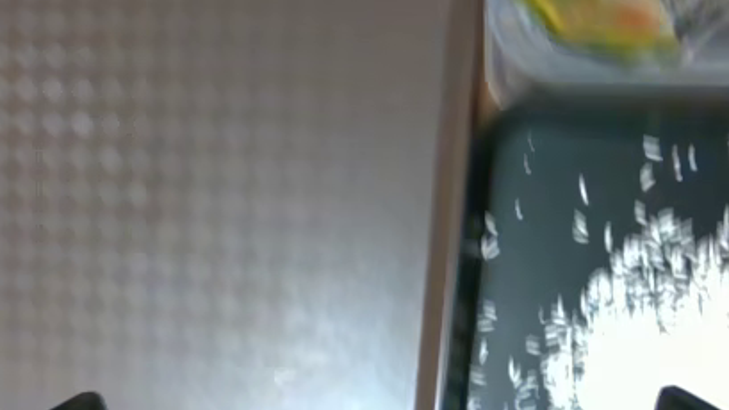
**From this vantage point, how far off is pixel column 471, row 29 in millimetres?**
261 millimetres

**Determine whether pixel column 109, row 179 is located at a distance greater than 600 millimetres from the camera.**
No

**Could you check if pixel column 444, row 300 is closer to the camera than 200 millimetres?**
No

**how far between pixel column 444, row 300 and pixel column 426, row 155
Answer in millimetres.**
69 millimetres

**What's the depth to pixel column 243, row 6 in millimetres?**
287 millimetres

